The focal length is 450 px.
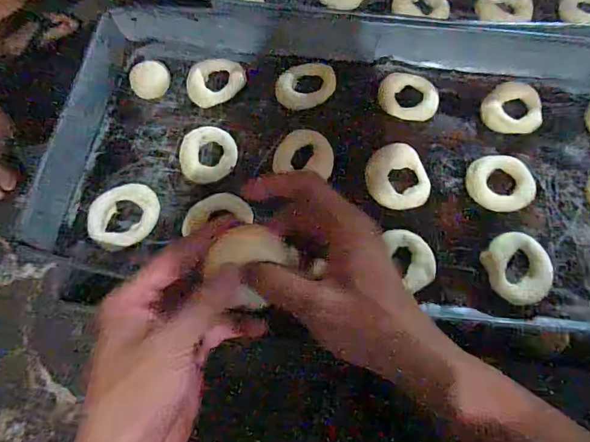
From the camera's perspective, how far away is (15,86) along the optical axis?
540mm

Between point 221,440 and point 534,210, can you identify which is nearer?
point 221,440

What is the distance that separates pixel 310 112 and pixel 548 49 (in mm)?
362

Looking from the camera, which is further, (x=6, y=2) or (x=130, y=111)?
(x=130, y=111)

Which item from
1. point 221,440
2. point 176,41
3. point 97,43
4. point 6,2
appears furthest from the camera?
point 176,41

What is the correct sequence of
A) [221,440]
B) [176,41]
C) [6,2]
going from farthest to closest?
[176,41] > [6,2] > [221,440]

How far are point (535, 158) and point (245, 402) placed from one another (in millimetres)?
477

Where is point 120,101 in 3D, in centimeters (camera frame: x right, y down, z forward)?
(-24.4, -16.9, 63.7)

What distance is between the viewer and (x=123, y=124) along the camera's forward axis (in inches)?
24.78

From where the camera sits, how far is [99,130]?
0.63m

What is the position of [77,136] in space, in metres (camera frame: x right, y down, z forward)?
(-0.284, -0.112, 0.602)

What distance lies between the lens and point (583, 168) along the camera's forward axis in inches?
22.10

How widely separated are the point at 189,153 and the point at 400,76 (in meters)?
0.31

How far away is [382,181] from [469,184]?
10.9 cm

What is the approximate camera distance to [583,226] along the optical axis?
537 mm

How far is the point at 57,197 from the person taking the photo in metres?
0.59

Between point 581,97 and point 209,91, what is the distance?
1.720 feet

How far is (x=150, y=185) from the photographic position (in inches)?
23.72

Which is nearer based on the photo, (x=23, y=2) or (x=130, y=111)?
(x=23, y=2)

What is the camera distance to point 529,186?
53.9 cm

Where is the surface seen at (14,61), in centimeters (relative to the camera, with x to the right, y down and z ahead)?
(-32.7, -18.8, 53.2)

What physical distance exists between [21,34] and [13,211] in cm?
20.8

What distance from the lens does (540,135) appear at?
582mm
